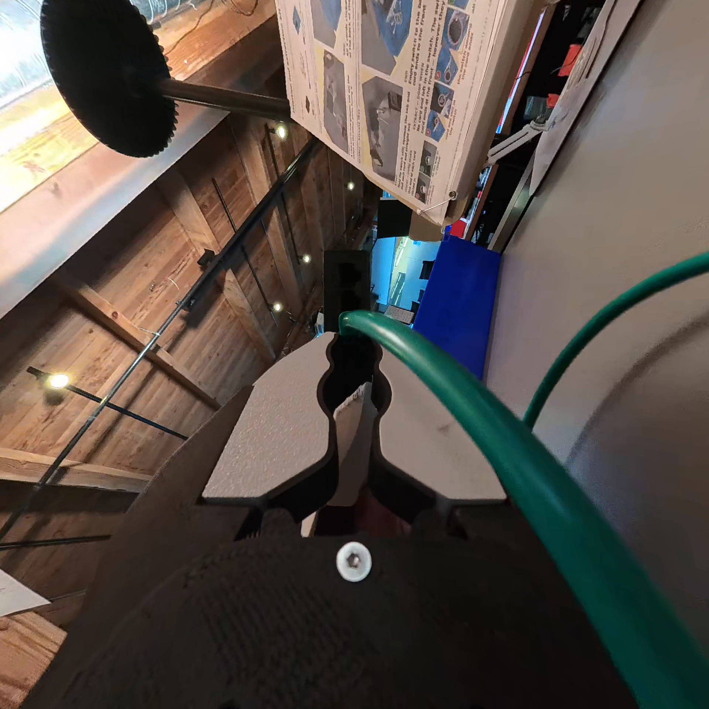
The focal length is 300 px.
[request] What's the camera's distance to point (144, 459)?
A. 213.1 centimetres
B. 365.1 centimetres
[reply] B.
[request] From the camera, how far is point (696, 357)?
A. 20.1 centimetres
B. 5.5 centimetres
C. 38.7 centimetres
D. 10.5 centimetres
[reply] D.
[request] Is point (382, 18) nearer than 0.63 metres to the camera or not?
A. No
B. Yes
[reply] B.
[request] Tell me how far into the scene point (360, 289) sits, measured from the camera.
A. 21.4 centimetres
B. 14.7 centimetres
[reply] B.
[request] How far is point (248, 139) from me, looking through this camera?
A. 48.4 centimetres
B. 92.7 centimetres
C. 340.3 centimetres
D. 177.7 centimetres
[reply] C.
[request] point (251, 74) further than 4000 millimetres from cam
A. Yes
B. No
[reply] B.
